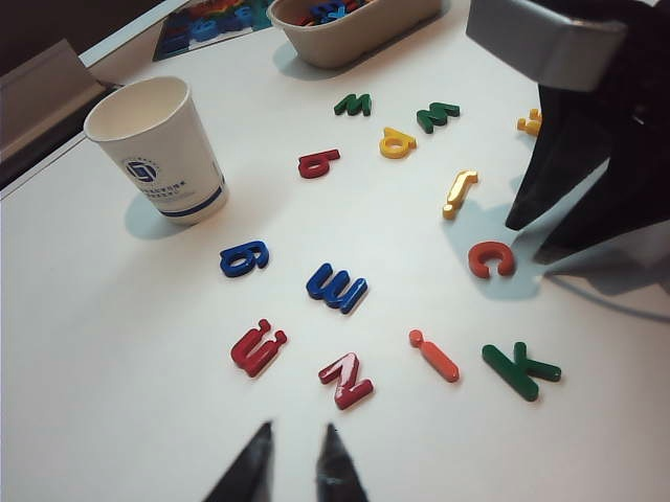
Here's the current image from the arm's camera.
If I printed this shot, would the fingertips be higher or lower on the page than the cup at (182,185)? lower
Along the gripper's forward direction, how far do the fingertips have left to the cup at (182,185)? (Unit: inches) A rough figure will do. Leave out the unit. 9
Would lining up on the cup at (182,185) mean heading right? nope
